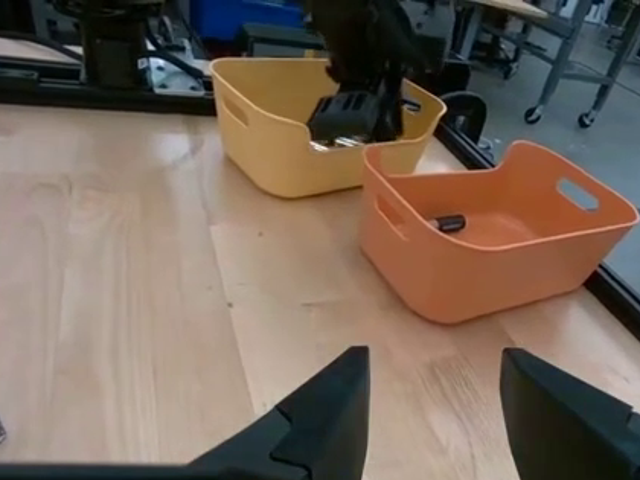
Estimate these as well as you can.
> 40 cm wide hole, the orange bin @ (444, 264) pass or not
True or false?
true
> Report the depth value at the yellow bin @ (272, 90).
49.7 cm
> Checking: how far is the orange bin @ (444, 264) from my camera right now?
31.5 cm
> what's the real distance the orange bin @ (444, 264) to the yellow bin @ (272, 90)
29.8 cm
